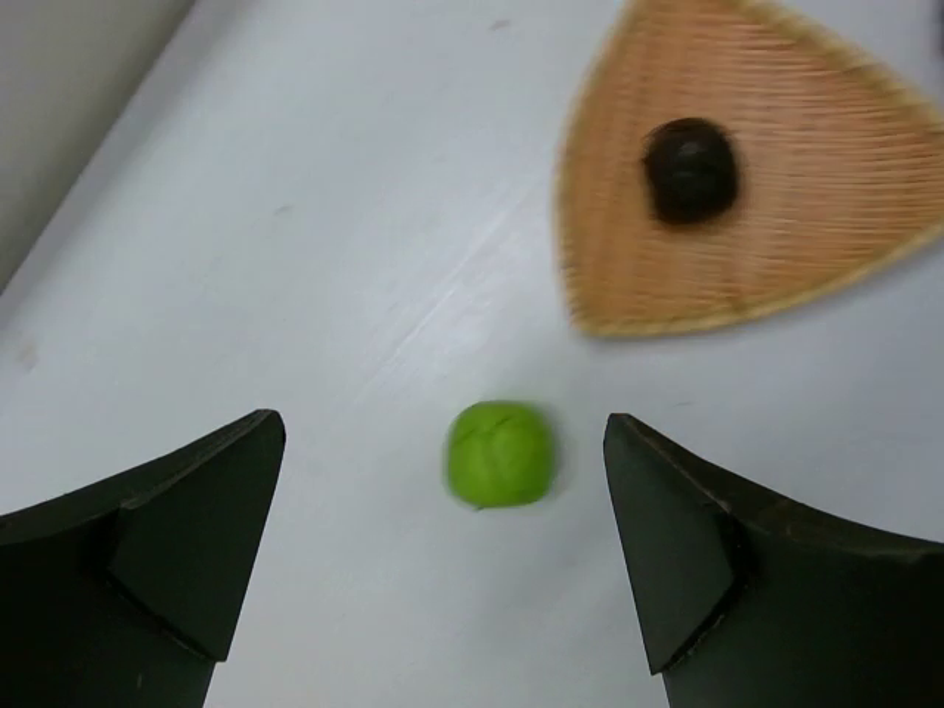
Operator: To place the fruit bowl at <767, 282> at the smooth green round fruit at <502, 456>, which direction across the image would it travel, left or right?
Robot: Left.
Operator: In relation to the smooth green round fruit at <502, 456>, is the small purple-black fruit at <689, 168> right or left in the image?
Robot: Right.
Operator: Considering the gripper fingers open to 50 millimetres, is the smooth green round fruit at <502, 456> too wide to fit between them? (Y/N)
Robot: Y.
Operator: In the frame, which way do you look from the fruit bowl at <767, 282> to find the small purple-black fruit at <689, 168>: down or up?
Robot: Up.
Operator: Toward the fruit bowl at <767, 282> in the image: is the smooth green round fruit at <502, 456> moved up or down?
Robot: Up.
